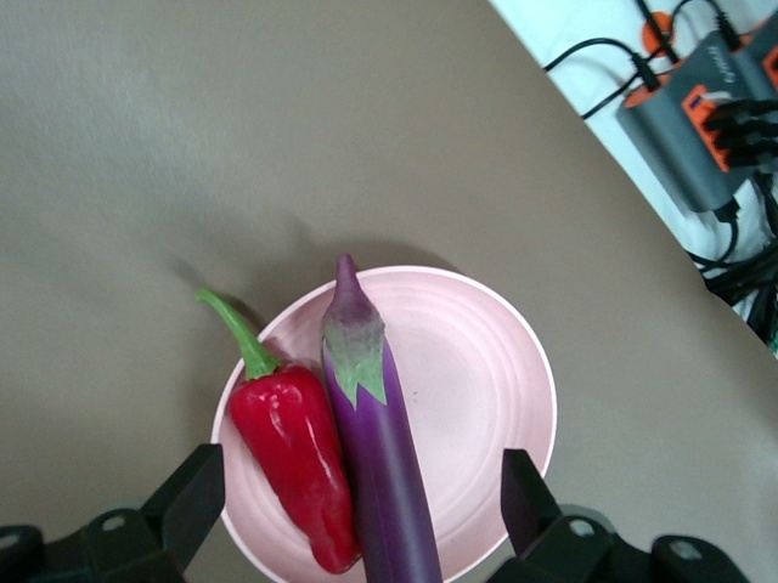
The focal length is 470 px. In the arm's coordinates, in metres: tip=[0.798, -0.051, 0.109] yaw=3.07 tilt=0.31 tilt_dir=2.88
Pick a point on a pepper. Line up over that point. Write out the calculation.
Pepper: at (280, 407)
Going straight down, the gripper lands at: (330, 407)
Offset right in the image ≈ -0.023 m
Offset up in the image ≈ 0.005 m
Image right, in the arm's axes = (cos(yaw), sin(yaw)) = (cos(3.07), sin(3.07)) = (-0.997, 0.072)
Image up, in the arm's axes = (-sin(yaw), cos(yaw)) = (-0.072, -0.997)
Move = offset right × image right + offset up × image up = -0.023 × (-0.997, 0.072) + 0.005 × (-0.072, -0.997) = (0.023, -0.007) m
Target = tip + move = (0.798, -0.051) + (0.023, -0.007) = (0.821, -0.058) m
Length of the move = √(0.023² + (-0.007)²) = 0.024 m
Lined up already (within 0.02 m)? 0.024 ≥ 0.02, so no
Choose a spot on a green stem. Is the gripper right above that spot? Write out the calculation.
Green stem: at (260, 363)
Going straight down, the gripper lands at: (330, 407)
Offset right in the image ≈ -0.031 m
Offset up in the image ≈ 0.024 m
Image right, in the arm's axes = (cos(yaw), sin(yaw)) = (cos(3.07), sin(3.07)) = (-0.997, 0.072)
Image up, in the arm's axes = (-sin(yaw), cos(yaw)) = (-0.072, -0.997)
Move = offset right × image right + offset up × image up = -0.031 × (-0.997, 0.072) + 0.024 × (-0.072, -0.997) = (0.029, -0.026) m
Target = tip + move = (0.798, -0.051) + (0.029, -0.026) = (0.827, -0.077) m
Length of the move = √(0.029² + (-0.026)²) = 0.039 m
Lined up (within 0.02 m)? 0.039 ≥ 0.02, so no
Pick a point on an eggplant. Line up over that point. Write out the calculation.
Eggplant: at (393, 519)
Going straight down, the gripper lands at: (330, 407)
Offset right in the image ≈ 0.026 m
Offset up in the image ≈ -0.055 m
Image right, in the arm's axes = (cos(yaw), sin(yaw)) = (cos(3.07), sin(3.07)) = (-0.997, 0.072)
Image up, in the arm's axes = (-sin(yaw), cos(yaw)) = (-0.072, -0.997)
Move = offset right × image right + offset up × image up = 0.026 × (-0.997, 0.072) + (-0.055) × (-0.072, -0.997) = (-0.022, 0.057) m
Target = tip + move = (0.798, -0.051) + (-0.022, 0.057) = (0.776, 0.006) m
Length of the move = √((-0.022)² + 0.057²) = 0.061 m
Lined up already (within 0.02 m)? 0.061 ≥ 0.02, so no
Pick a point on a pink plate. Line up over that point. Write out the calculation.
Pink plate: at (474, 369)
Going straight down, the gripper lands at: (330, 407)
Offset right in the image ≈ 0.096 m
Offset up in the image ≈ -0.002 m
Image right, in the arm's axes = (cos(yaw), sin(yaw)) = (cos(3.07), sin(3.07)) = (-0.997, 0.072)
Image up, in the arm's axes = (-sin(yaw), cos(yaw)) = (-0.072, -0.997)
Move = offset right × image right + offset up × image up = 0.096 × (-0.997, 0.072) + (-0.002) × (-0.072, -0.997) = (-0.096, 0.009) m
Target = tip + move = (0.798, -0.051) + (-0.096, 0.009) = (0.702, -0.042) m
Length of the move = √((-0.096)² + 0.009²) = 0.096 m
Lined up already (within 0.02 m)? 0.096 ≥ 0.02, so no
